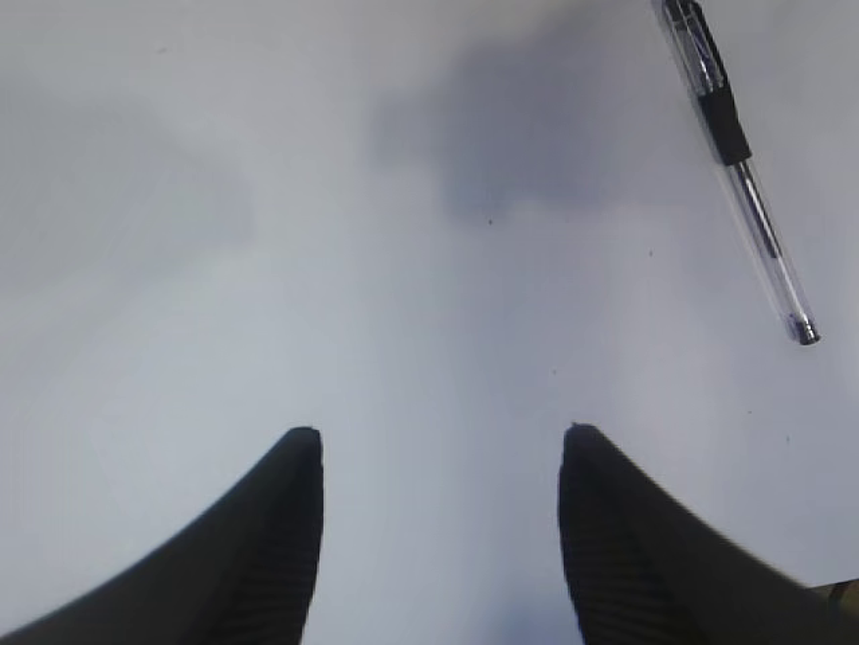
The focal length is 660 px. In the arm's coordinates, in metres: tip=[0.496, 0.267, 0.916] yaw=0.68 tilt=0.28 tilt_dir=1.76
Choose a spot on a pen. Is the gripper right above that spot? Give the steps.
Pen: at (693, 39)
Spot straight below the gripper: (389, 336)
Error right in the image ≈ 0.116 m
Error up in the image ≈ 0.115 m
Image right, in the arm's axes = (cos(yaw), sin(yaw)) = (cos(0.68), sin(0.68)) = (0.778, 0.629)
Image up, in the arm's axes = (-sin(yaw), cos(yaw)) = (-0.629, 0.778)
Move = error right * image right + error up * image up = 0.116 * (0.778, 0.629) + 0.115 * (-0.629, 0.778) = (0.018, 0.162) m
New position = tip + move = (0.496, 0.267) + (0.018, 0.162) = (0.514, 0.429) m
Distance to move = sqrt(0.018^2 + 0.162^2) = 0.163 m
Lined up (within 0.02 m)? 0.163 >= 0.02, so no
